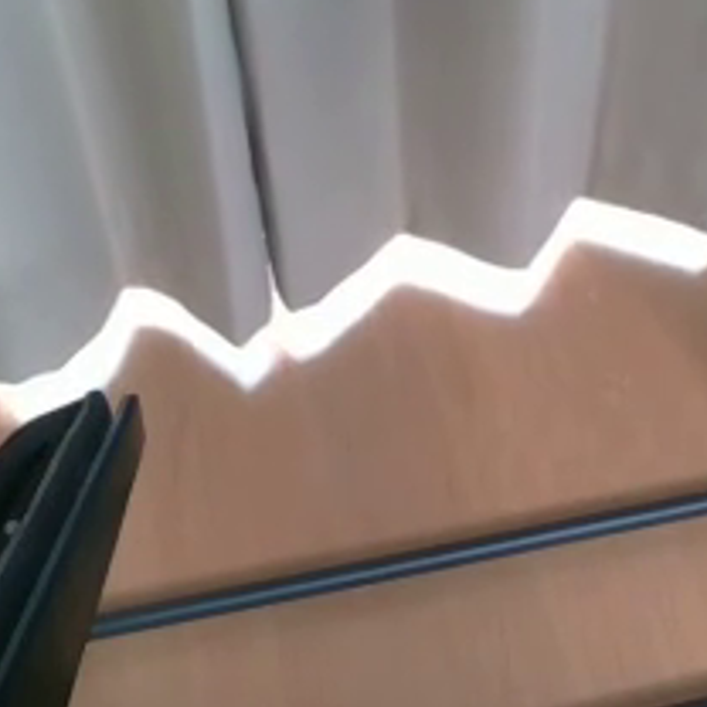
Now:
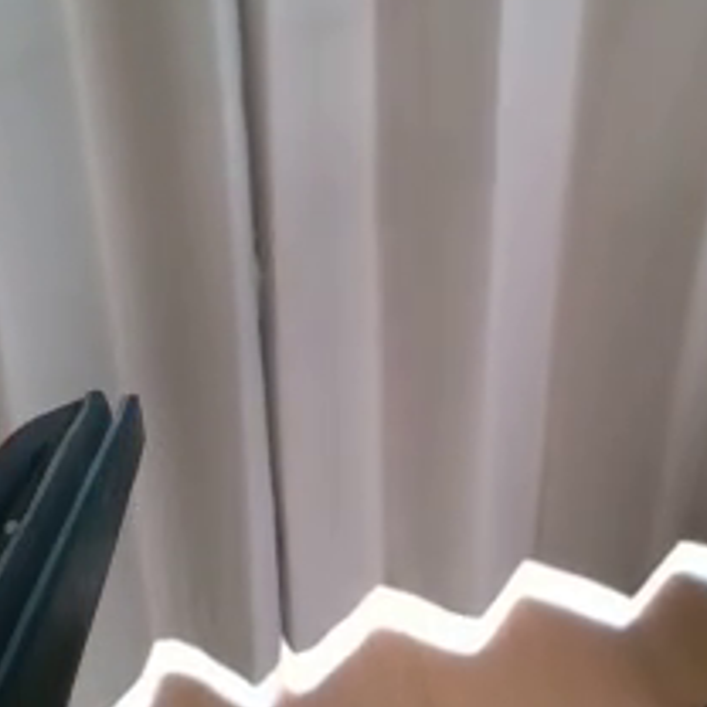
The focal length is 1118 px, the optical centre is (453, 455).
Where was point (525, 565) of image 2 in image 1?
[578, 205]
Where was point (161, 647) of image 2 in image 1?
[129, 296]
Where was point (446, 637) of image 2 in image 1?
[482, 293]
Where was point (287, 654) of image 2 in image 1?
[282, 312]
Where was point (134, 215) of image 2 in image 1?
out of view
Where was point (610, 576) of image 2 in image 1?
[681, 214]
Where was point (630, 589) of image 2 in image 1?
out of view
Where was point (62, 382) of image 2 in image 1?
out of view
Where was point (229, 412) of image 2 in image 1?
out of view
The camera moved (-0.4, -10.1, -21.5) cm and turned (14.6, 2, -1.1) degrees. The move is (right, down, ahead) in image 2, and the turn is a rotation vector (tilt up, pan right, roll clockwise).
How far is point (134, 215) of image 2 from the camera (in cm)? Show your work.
Same point in image 1: out of view, so can't triangulate
Depth ≈ 84.6 cm
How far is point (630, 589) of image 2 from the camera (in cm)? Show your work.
Same point in image 1: out of view, so can't triangulate
Depth ≈ 127.0 cm
